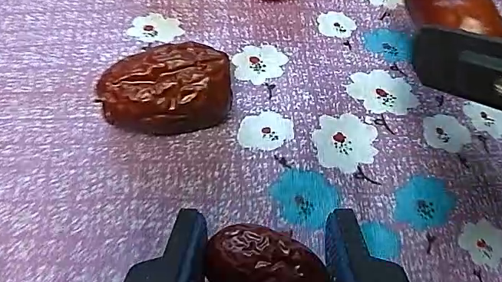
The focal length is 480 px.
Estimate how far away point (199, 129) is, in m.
0.15
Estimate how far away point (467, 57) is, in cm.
11.7
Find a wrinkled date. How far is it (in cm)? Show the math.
Position in the image: (170, 87)
Opposite edges: (97, 95), (231, 84)
Apparent size = √((231 - 97)² + (95 - 84)²) = 134 px
Physical size ≈ 4.2 cm
Distance from the camera = focal length × physical size / apparent size = 480 × 4.2 / 134 = 15.0 cm
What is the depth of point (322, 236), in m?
0.14
